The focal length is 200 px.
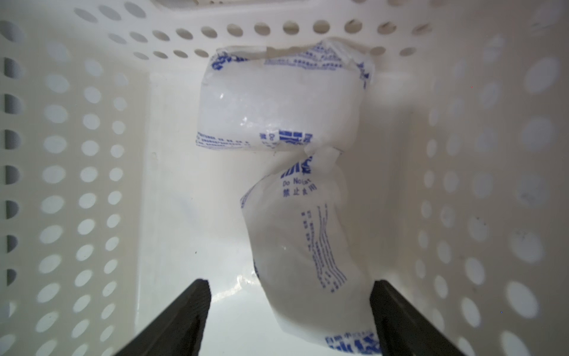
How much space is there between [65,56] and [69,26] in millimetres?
14

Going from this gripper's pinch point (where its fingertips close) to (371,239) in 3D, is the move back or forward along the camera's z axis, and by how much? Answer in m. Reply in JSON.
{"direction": "forward", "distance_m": 0.032}

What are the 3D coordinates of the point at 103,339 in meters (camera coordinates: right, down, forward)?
(-0.122, 0.100, 0.132)

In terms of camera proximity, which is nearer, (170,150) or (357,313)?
(357,313)

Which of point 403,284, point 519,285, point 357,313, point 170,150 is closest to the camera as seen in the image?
point 519,285

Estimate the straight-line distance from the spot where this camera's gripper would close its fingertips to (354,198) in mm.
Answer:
66

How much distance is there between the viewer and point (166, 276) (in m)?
0.15

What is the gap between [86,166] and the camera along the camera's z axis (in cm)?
11.9

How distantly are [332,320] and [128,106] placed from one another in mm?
178

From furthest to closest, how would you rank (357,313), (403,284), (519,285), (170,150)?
(170,150) > (403,284) > (357,313) > (519,285)

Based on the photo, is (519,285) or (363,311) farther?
(363,311)

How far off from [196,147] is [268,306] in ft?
0.39

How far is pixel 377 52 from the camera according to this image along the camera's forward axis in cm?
10.6

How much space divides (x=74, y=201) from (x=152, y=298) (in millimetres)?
90

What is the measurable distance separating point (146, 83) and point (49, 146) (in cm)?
6.6

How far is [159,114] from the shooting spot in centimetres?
14.9

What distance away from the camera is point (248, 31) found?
0.316 feet

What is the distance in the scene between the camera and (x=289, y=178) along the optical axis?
0.10 meters

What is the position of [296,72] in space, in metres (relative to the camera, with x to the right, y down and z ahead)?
(0.005, -0.044, 0.090)

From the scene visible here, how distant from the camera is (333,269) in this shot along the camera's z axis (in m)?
0.09

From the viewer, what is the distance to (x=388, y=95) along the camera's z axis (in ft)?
0.40

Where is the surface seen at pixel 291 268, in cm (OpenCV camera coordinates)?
(0.2, 4.0, 9.3)

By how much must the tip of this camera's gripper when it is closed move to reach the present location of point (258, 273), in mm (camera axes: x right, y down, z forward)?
(-15, -5, 5)

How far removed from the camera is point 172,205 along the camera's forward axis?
0.15 metres

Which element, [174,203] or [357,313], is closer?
[357,313]

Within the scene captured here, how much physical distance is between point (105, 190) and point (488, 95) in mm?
199

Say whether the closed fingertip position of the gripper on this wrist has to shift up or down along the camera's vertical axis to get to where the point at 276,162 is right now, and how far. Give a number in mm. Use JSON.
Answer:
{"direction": "up", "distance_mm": 60}
